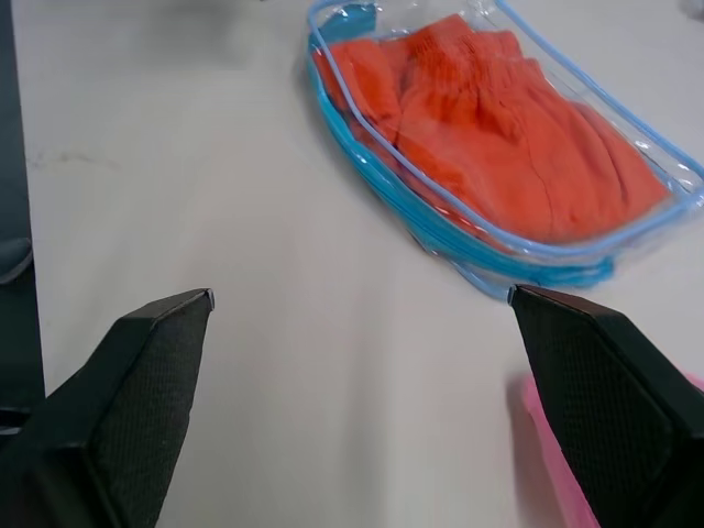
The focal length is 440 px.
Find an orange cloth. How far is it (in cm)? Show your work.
Position in the image: (453, 94)
Edges: (398, 39), (605, 231)
Size in the image = √((605 - 398)² + (231 - 39)²) = 282 px
True size ≈ 19.5 cm
Depth = focal length · true size / size in the image = 440 · 19.5 / 282 = 30.4 cm
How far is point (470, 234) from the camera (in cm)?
22.3
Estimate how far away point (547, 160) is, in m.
0.26
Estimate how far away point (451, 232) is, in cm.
22.7
